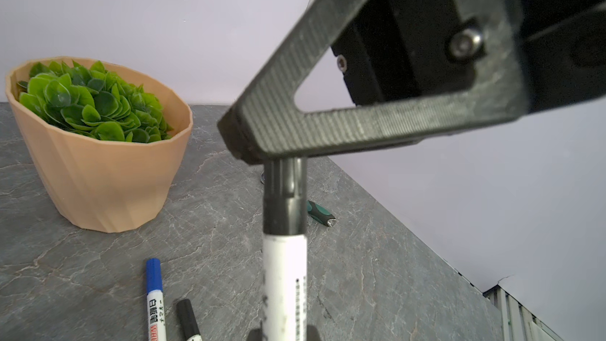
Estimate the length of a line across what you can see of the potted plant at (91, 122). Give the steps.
True size ≈ 15.0 cm
Endpoints: (62, 214), (111, 64)
Size in the image = √((111 − 62)² + (214 − 64)²) = 158 px
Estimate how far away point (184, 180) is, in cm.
36.5
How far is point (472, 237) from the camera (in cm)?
55.0
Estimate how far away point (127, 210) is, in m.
0.241
